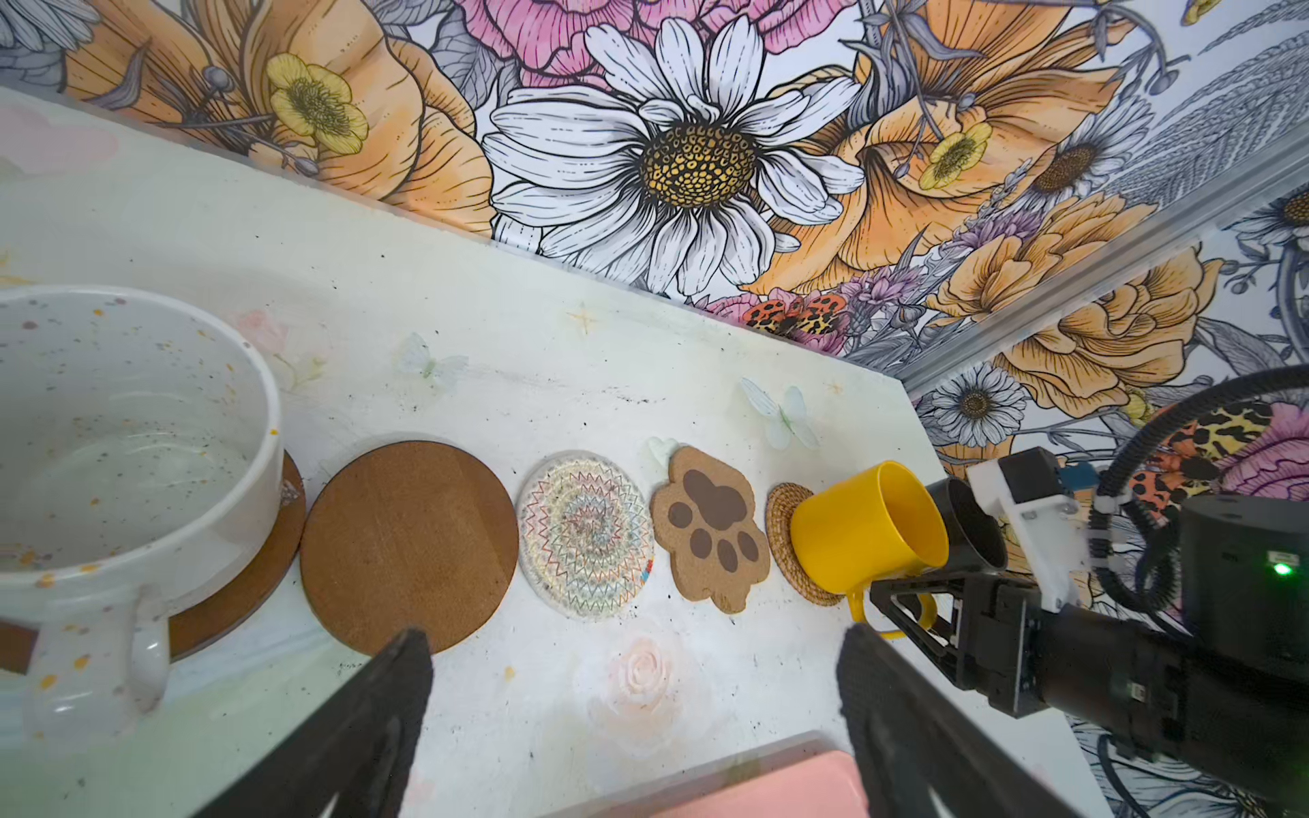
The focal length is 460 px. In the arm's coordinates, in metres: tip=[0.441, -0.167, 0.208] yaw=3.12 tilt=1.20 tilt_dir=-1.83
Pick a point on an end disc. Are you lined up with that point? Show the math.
End disc: pixel (241, 594)
Going straight down, the gripper lands at: (428, 731)
Offset right in the image ~ -0.094 m
Offset up in the image ~ 0.044 m
Image right, in the arm's axes = (cos(yaw), sin(yaw)) = (cos(3.12), sin(3.12)) = (-1.000, 0.022)
Image up, in the arm's axes = (-sin(yaw), cos(yaw)) = (-0.022, -1.000)
Move = offset right * image right + offset up * image up = -0.094 * (-1.000, 0.022) + 0.044 * (-0.022, -1.000) = (0.093, -0.046) m
New position = tip + move = (0.441, -0.167) + (0.093, -0.046) = (0.534, -0.213) m
Length of the move = sqrt(0.093**2 + (-0.046)**2) = 0.104 m
Lined up (within 0.02 m)? 0.104 >= 0.02, so no
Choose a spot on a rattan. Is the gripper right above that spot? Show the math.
Rattan: pixel (783, 523)
Going straight down, the gripper lands at: (428, 731)
Offset right in the image ~ 0.273 m
Offset up in the image ~ 0.156 m
Image right, in the arm's axes = (cos(yaw), sin(yaw)) = (cos(3.12), sin(3.12)) = (-1.000, 0.022)
Image up, in the arm's axes = (-sin(yaw), cos(yaw)) = (-0.022, -1.000)
Move = offset right * image right + offset up * image up = 0.273 * (-1.000, 0.022) + 0.156 * (-0.022, -1.000) = (-0.276, -0.150) m
New position = tip + move = (0.441, -0.167) + (-0.276, -0.150) = (0.165, -0.317) m
Length of the move = sqrt((-0.276)**2 + (-0.150)**2) = 0.314 m
Lined up (within 0.02 m)? 0.314 >= 0.02, so no
